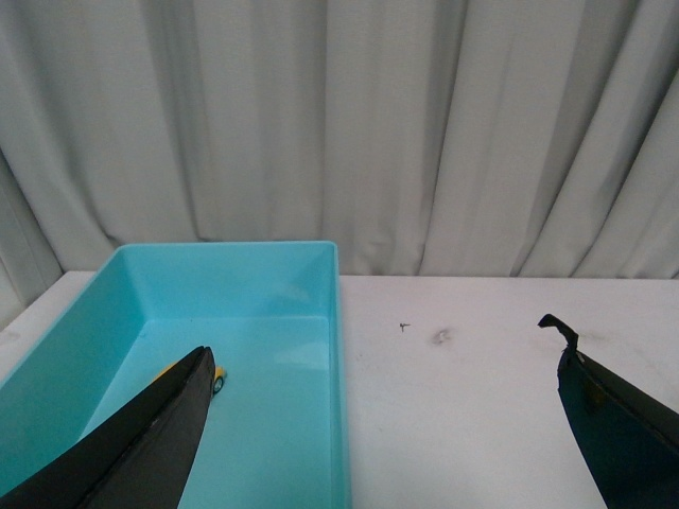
Robot, is the turquoise bin at [318, 317] under 69 cm from your finger tips? Format: JSON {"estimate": true}
Is the tool tip left of the teal bin at [318, 277]? Format: JSON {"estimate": false}
